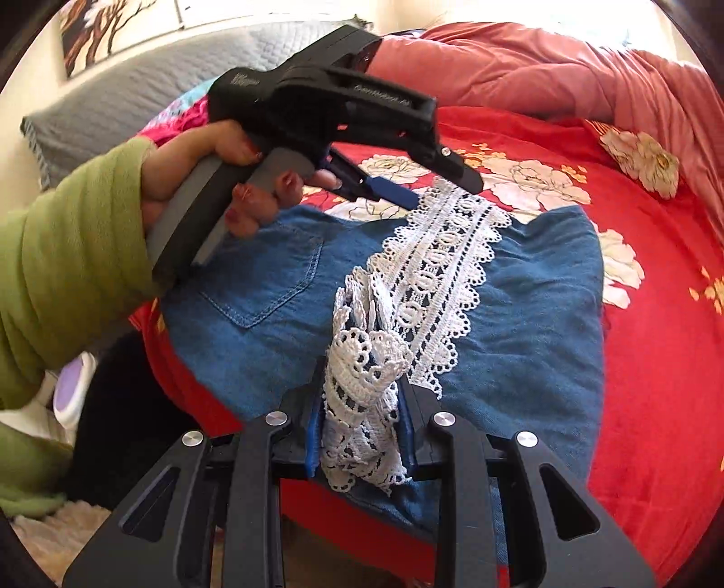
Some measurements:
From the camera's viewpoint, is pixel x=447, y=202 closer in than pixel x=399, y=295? No
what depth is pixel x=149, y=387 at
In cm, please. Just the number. 21.7
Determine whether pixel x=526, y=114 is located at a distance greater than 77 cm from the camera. No
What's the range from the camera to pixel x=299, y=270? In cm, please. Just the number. 19.9
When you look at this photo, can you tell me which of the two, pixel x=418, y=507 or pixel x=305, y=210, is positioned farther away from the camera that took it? pixel x=305, y=210
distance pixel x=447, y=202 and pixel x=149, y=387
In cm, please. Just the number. 33.3
